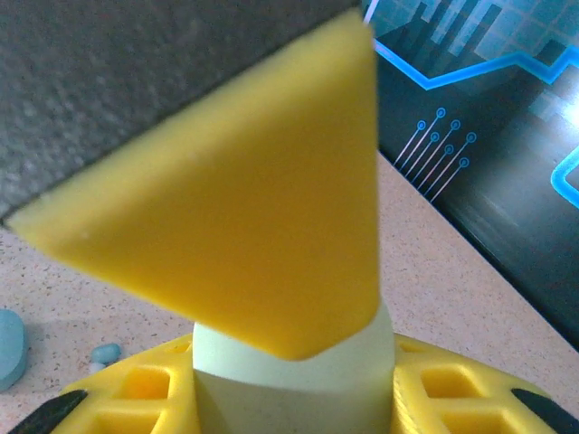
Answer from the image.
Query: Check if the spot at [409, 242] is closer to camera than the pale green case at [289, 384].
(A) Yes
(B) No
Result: B
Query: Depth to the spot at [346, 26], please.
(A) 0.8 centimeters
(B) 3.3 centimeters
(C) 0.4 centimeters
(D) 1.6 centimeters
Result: B
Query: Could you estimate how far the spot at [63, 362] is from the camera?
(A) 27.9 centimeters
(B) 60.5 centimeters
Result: A
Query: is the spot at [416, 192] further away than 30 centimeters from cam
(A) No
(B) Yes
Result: B
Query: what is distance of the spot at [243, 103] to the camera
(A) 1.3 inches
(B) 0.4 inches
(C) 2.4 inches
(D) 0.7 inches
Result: A
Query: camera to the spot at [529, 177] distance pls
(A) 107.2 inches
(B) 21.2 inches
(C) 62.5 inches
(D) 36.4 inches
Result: B
